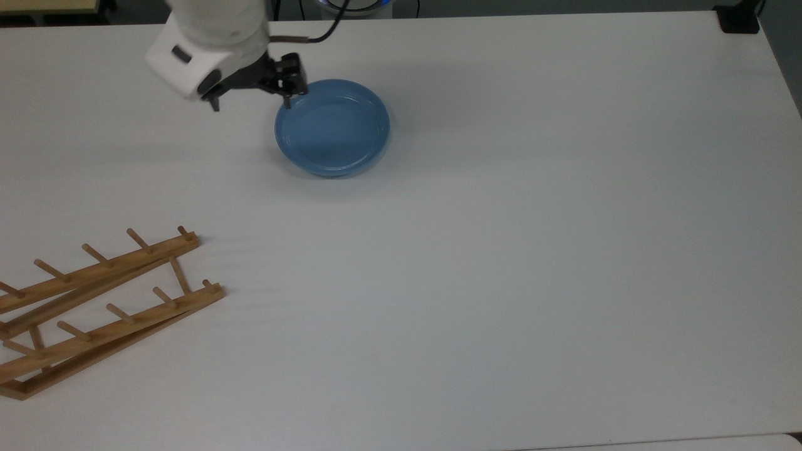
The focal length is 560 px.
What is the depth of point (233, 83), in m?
0.625
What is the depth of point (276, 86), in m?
0.693
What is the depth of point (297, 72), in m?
0.665
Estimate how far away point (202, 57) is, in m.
0.544
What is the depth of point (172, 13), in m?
0.547
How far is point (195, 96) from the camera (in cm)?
56.3
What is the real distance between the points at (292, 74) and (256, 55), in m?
0.086
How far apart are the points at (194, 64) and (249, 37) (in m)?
0.060
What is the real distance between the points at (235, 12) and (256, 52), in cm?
7.9
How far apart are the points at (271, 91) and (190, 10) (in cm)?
21.1
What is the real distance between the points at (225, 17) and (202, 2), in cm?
3.0
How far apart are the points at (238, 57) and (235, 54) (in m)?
0.013
